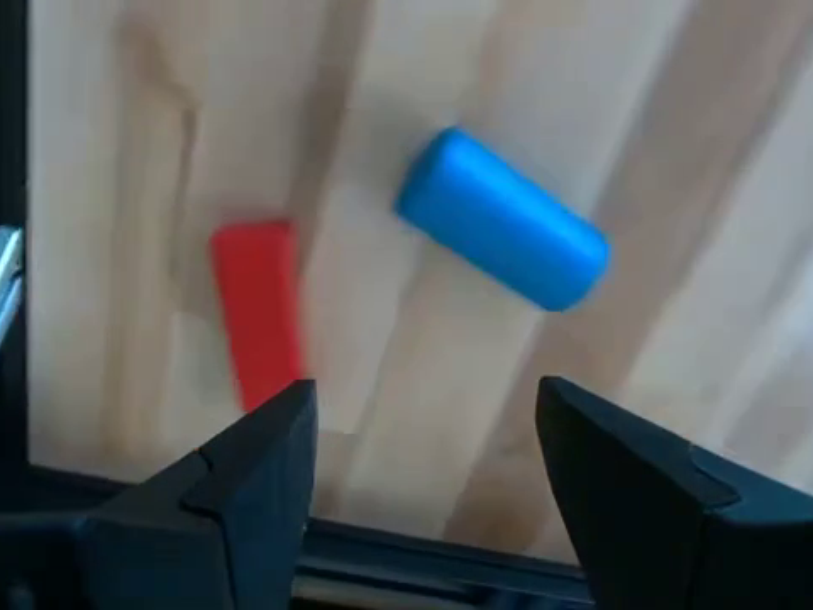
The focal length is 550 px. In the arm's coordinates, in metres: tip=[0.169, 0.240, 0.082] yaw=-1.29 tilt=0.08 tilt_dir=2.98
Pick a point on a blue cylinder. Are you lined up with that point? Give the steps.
Blue cylinder: pixel (503, 221)
Going straight down, the gripper lands at: (420, 250)
Error right in the picture ≈ 0.023 m
Error up in the picture ≈ 0.016 m
Picture right, in the arm's axes = (cos(yaw), sin(yaw)) = (cos(-1.29), sin(-1.29)) = (0.277, -0.961)
Picture up, in the arm's axes = (-sin(yaw), cos(yaw)) = (0.961, 0.277)
Move = error right * picture right + error up * picture up = 0.023 * (0.277, -0.961) + 0.016 * (0.961, 0.277) = (0.022, -0.018) m
Target = tip + move = (0.169, 0.240) + (0.022, -0.018) = (0.191, 0.222) m
Length of the move = sqrt(0.022^2 + (-0.018)^2) = 0.028 m
Lined up (within 0.02 m)? 0.028 >= 0.02, so no
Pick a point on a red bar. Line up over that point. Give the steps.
Red bar: pixel (258, 310)
Going straight down, the gripper lands at: (420, 250)
Error right in the picture ≈ -0.057 m
Error up in the picture ≈ -0.019 m
Picture right, in the arm's axes = (cos(yaw), sin(yaw)) = (cos(-1.29), sin(-1.29)) = (0.277, -0.961)
Picture up, in the arm's axes = (-sin(yaw), cos(yaw)) = (0.961, 0.277)
Move = error right * picture right + error up * picture up = -0.057 * (0.277, -0.961) + (-0.019) * (0.961, 0.277) = (-0.034, 0.050) m
Target = tip + move = (0.169, 0.240) + (-0.034, 0.050) = (0.135, 0.290) m
Length of the move = sqrt((-0.034)^2 + 0.050^2) = 0.060 m
Lined up to begin with (within 0.02 m)? 0.060 >= 0.02, so no
